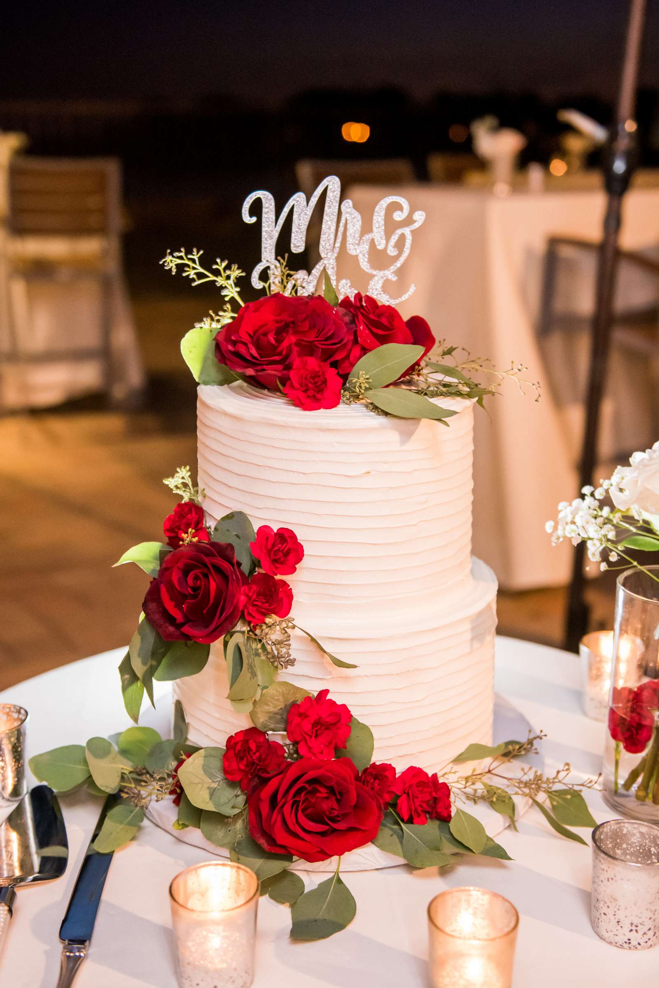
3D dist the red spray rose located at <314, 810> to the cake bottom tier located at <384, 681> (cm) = 11.9
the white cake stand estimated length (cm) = 26.5
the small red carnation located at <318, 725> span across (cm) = 4.3
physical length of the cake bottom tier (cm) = 22.3
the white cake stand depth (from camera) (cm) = 107.1
